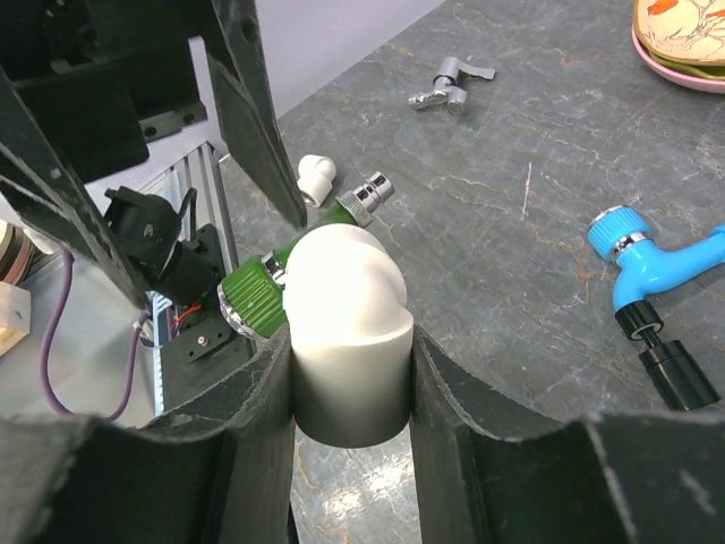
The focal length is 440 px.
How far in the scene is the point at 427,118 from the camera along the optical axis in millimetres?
523

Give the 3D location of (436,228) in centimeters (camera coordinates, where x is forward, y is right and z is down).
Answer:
(43.6, 7.5, -4.4)

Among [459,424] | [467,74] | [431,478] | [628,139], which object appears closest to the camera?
[459,424]

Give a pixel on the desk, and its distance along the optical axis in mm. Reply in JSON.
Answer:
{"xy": [510, 147], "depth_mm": 445}

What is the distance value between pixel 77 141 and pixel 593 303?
0.341 m

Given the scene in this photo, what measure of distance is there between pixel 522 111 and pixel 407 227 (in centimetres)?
17.4

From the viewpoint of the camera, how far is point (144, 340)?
549 mm

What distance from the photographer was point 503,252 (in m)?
0.390

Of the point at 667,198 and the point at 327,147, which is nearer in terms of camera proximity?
the point at 667,198

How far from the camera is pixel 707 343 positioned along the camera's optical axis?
0.289m

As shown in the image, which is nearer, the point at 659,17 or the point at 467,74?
the point at 659,17

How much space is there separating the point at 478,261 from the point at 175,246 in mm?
327

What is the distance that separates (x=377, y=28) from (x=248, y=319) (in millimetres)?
635

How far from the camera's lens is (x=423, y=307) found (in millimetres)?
398

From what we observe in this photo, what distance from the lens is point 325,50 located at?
2.257ft

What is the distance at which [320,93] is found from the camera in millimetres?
658

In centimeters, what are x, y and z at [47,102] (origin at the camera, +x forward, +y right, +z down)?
(17.0, -12.2, -6.6)

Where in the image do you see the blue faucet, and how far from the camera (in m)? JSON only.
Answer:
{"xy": [657, 270], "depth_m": 0.299}

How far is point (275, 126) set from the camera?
186mm
